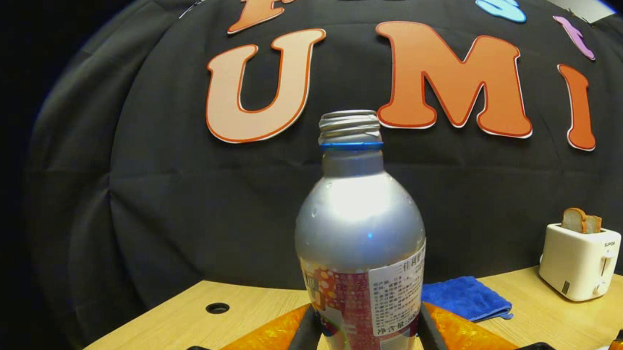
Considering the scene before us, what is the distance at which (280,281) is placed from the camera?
464 mm

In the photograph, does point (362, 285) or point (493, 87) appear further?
point (493, 87)

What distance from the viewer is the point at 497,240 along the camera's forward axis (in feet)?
1.211

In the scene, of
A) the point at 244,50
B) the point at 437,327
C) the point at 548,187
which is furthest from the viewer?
the point at 244,50

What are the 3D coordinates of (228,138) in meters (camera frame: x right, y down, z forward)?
(-0.183, -0.092, 0.478)

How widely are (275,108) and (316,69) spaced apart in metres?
0.126

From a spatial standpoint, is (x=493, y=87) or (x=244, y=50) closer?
(x=493, y=87)

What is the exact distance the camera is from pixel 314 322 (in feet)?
0.328

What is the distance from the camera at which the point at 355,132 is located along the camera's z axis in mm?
85

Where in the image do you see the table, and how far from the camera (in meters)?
(193, 319), 0.316 meters

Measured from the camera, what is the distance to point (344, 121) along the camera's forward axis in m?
0.086

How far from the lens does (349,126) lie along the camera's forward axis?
0.279 ft

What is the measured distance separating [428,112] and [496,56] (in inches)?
11.13

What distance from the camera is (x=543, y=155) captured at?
1.107ft

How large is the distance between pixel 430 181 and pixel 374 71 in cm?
28.1

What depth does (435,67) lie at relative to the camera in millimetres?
384

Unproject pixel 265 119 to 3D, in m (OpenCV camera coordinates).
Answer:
(-0.098, -0.130, 0.464)

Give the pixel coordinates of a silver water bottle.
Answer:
[361,244]

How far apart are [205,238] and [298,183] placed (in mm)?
271
